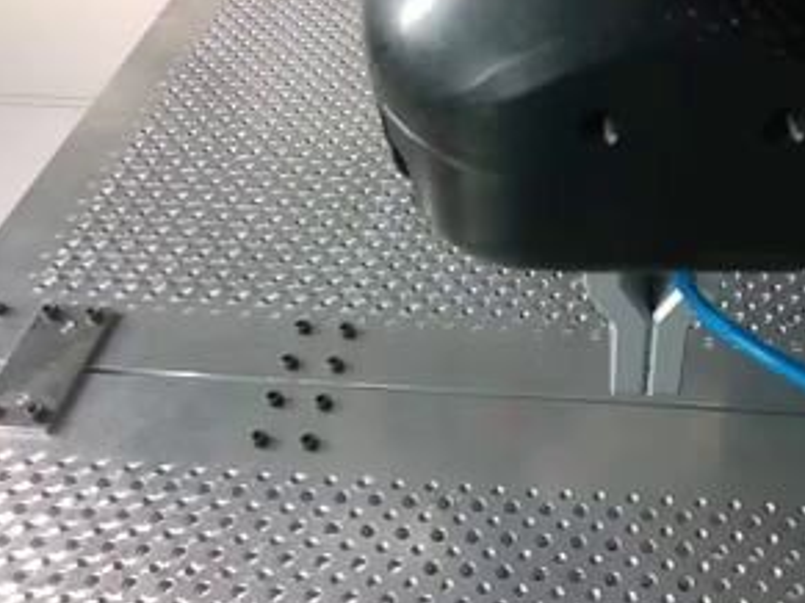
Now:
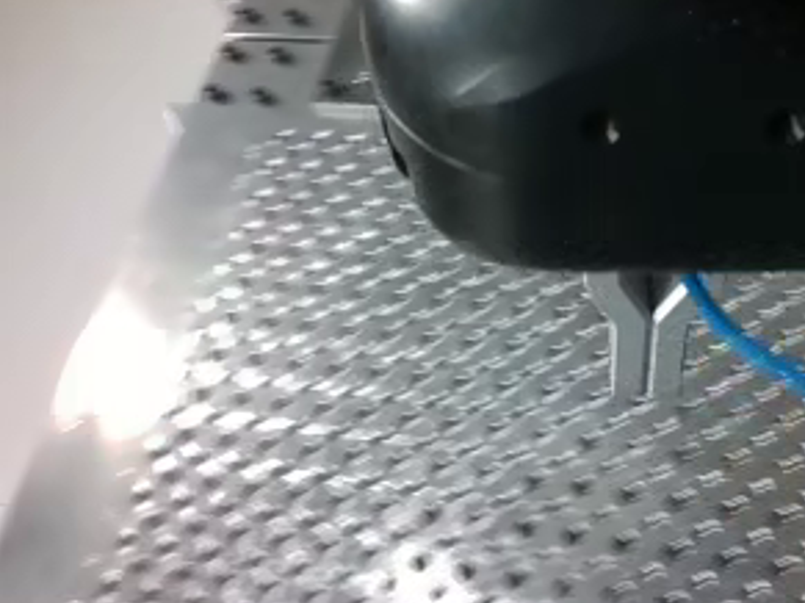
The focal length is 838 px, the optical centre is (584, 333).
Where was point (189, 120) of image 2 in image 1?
out of view
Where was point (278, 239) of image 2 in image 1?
out of view
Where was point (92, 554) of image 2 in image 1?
out of view
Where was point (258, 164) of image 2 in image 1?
out of view
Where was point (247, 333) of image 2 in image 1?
out of view
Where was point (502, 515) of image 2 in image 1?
out of view
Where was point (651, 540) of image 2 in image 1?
out of view
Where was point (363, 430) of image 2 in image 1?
out of view
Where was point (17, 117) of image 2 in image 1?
out of view
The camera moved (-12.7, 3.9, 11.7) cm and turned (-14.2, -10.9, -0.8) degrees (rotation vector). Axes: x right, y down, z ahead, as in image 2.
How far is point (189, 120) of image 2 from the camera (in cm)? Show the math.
In image 1: out of view, so can't triangulate
Estimated depth: about 46.7 cm
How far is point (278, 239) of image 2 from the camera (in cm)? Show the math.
In image 1: out of view, so can't triangulate
Estimated depth: about 42.2 cm
